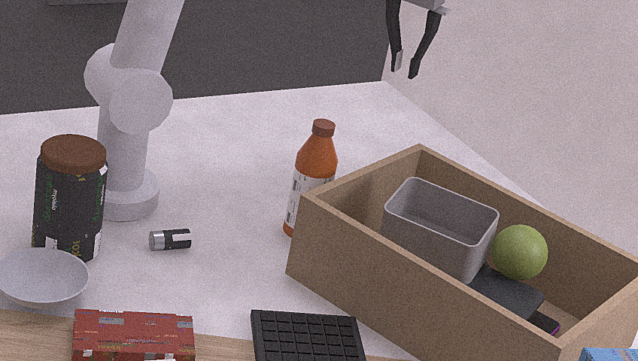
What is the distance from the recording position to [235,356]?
129.0 cm

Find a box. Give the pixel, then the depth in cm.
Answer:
(132, 336), 125.3 cm

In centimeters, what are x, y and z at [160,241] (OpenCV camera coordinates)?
(-20.3, 7.9, 143.7)

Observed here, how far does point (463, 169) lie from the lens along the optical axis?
5.061 ft

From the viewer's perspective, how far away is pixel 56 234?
4.450ft

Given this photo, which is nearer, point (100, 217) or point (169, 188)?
point (100, 217)

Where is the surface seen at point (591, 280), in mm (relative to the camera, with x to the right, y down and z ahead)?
(354, 130, 1455)

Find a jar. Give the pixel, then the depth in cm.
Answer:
(70,195), 133.0 cm

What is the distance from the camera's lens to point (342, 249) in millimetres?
1381

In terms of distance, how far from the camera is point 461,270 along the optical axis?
4.557 feet

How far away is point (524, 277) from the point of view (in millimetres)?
1405

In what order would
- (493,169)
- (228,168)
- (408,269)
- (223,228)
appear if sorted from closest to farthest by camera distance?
(408,269)
(223,228)
(228,168)
(493,169)

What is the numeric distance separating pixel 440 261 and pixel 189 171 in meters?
0.437

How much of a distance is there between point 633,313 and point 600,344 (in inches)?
3.37

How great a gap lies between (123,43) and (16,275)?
31.6 centimetres

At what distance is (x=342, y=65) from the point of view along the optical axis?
3.675m

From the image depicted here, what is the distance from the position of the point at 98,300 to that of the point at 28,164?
1.077 feet

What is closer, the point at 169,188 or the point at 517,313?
the point at 517,313

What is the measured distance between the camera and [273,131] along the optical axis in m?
1.805
